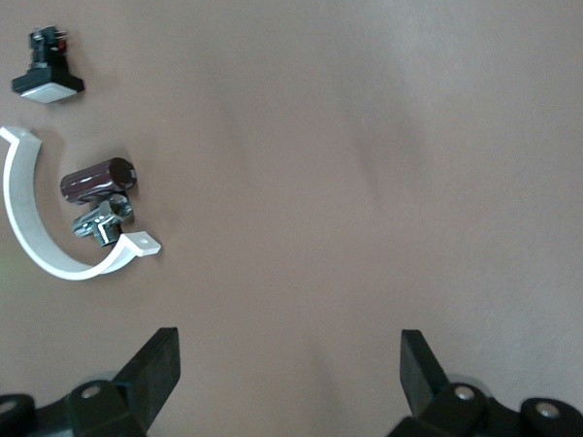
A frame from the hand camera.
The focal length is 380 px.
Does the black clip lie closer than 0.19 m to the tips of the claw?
nope

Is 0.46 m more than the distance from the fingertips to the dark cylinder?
yep

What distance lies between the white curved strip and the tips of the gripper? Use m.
0.344 m

